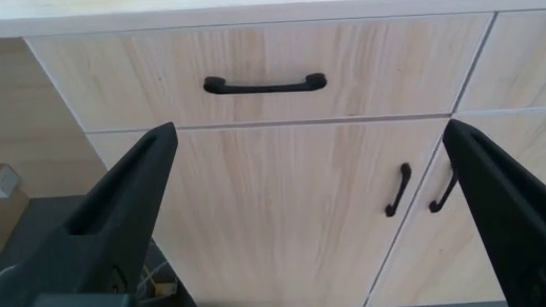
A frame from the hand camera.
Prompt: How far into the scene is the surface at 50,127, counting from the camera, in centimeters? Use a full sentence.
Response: The z-distance from the camera to the surface at 50,127 is 103.4 cm.

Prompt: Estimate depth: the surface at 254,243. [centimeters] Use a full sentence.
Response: The estimated depth of the surface at 254,243 from the camera is 67.6 cm.

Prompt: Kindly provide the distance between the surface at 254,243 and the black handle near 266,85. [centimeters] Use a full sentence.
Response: The 3D distance between the surface at 254,243 and the black handle near 266,85 comes to 37.1 cm.

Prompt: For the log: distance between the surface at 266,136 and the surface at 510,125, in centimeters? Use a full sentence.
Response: The distance separating the surface at 266,136 and the surface at 510,125 is roughly 32.6 cm.

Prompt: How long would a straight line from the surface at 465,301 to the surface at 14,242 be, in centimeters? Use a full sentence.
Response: Between the surface at 465,301 and the surface at 14,242, the distance is 149.9 cm.

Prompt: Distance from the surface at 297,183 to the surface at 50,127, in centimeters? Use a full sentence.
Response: The Euclidean distance from the surface at 50,127 to the surface at 297,183 measures 86.8 cm.

